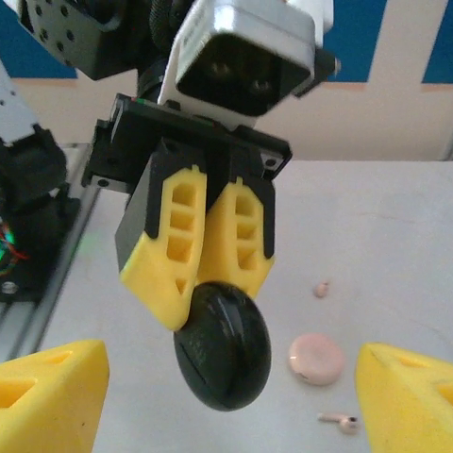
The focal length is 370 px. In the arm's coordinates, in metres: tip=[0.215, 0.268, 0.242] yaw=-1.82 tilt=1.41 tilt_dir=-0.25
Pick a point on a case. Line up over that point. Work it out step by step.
Case: pixel (222, 362)
Going straight down, the gripper lands: below the image
Gap right in the image ~ -0.002 m
Gap up in the image ~ 0.019 m
Image right, in the arm's axes = (cos(yaw), sin(yaw)) = (cos(-1.82), sin(-1.82)) = (-0.247, -0.969)
Image up, in the arm's axes = (-sin(yaw), cos(yaw)) = (0.969, -0.247)
Move = gap right * image right + gap up * image up = -0.002 * (-0.247, -0.969) + 0.019 * (0.969, -0.247) = (0.019, -0.003) m
Goal = tip + move = (0.215, 0.268) + (0.019, -0.003) = (0.234, 0.265) m
Length of the move = sqrt(0.019**2 + (-0.003)**2) = 0.019 m
Already lined up (within 0.02 m)? 0.019 < 0.02, so yes
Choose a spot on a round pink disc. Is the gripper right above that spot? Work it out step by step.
Round pink disc: pixel (317, 360)
Going straight down, the gripper lands: below the image
Gap right in the image ~ 0.092 m
Gap up in the image ~ 0.147 m
Image right, in the arm's axes = (cos(yaw), sin(yaw)) = (cos(-1.82), sin(-1.82)) = (-0.247, -0.969)
Image up, in the arm's axes = (-sin(yaw), cos(yaw)) = (0.969, -0.247)
Move = gap right * image right + gap up * image up = 0.092 * (-0.247, -0.969) + 0.147 * (0.969, -0.247) = (0.120, -0.125) m
Goal = tip + move = (0.215, 0.268) + (0.120, -0.125) = (0.335, 0.143) m
Length of the move = sqrt(0.120**2 + (-0.125)**2) = 0.173 m
Lined up (within 0.02 m)? 0.173 >= 0.02, so no
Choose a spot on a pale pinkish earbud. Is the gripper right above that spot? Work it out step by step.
Pale pinkish earbud: pixel (341, 422)
Going straight down, the gripper lands: below the image
Gap right in the image ~ 0.105 m
Gap up in the image ~ 0.097 m
Image right, in the arm's axes = (cos(yaw), sin(yaw)) = (cos(-1.82), sin(-1.82)) = (-0.247, -0.969)
Image up, in the arm's axes = (-sin(yaw), cos(yaw)) = (0.969, -0.247)
Move = gap right * image right + gap up * image up = 0.105 * (-0.247, -0.969) + 0.097 * (0.969, -0.247) = (0.068, -0.126) m
Goal = tip + move = (0.215, 0.268) + (0.068, -0.126) = (0.283, 0.142) m
Length of the move = sqrt(0.068**2 + (-0.126)**2) = 0.143 m
Lined up (within 0.02 m)? 0.143 >= 0.02, so no
